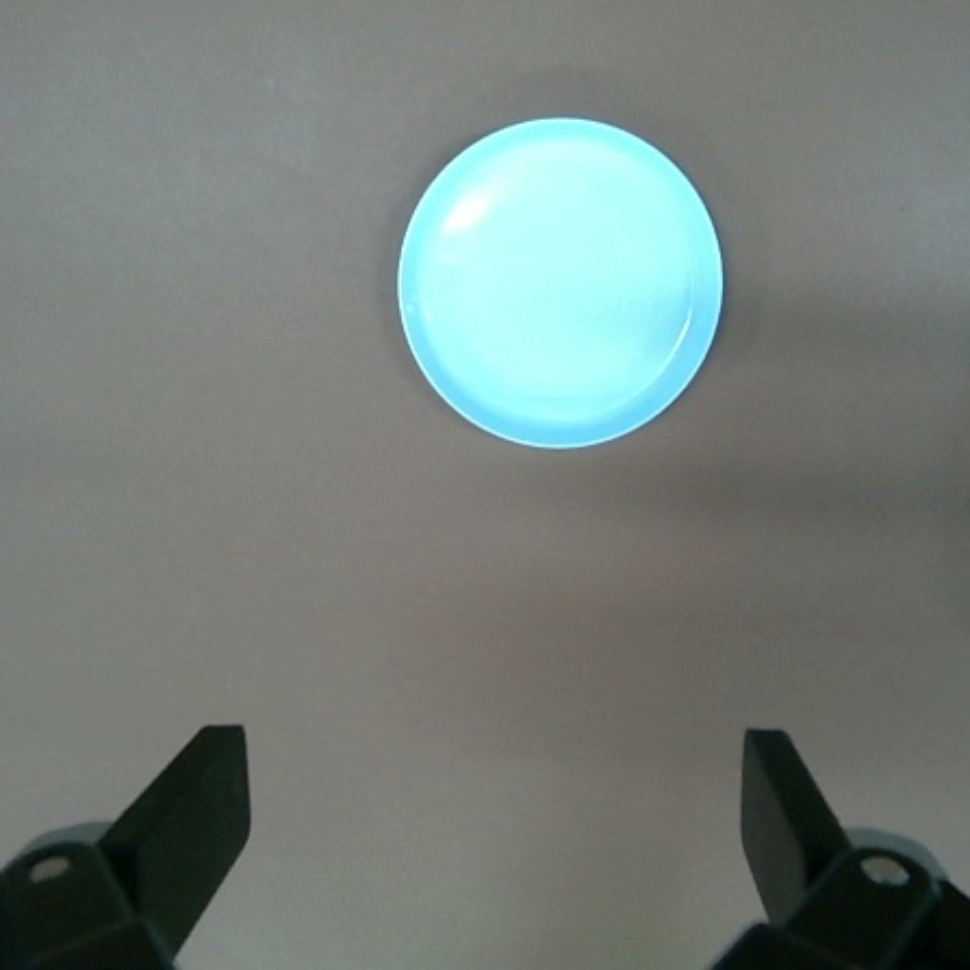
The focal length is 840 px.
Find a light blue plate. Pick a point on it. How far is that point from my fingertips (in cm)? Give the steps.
Where the fingertips would meet: at (494, 776), depth ≈ 16.4 cm
Light blue plate: at (563, 270), depth ≈ 49.0 cm
Forward = object depth - fingertip depth = 49.0 - 16.4 = 32.6 cm
Right of the fingertips ≈ 2.0 cm
Down from the fingertips ≈ -17.2 cm
Distance = √(forward² + right² + down²) = √(32.6² + 2.0² + (-17.2)²) = 36.9 cm
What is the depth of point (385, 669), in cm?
55.8
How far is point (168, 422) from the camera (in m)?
0.515
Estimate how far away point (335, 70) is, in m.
0.468
